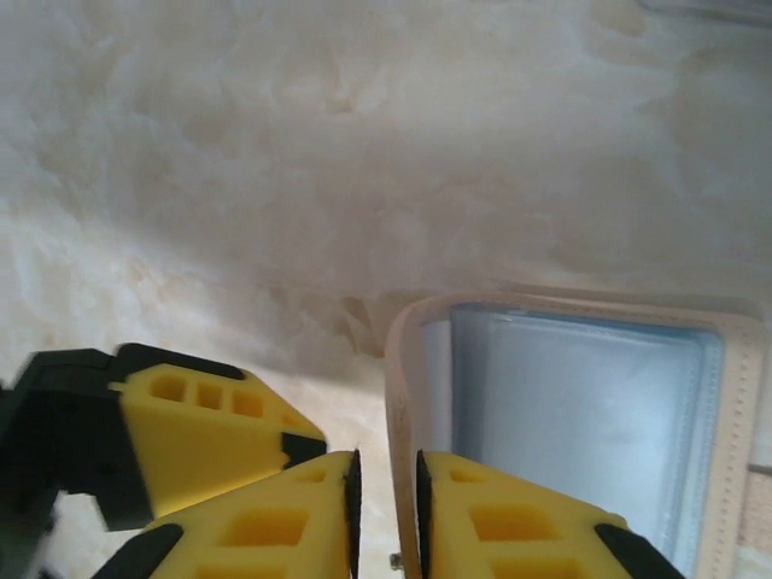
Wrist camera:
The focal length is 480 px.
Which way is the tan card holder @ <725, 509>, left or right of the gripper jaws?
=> right
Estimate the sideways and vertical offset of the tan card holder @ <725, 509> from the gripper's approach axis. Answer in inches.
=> right: 3.5, down: 1.3
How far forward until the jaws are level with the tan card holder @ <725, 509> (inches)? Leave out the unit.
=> 0.7
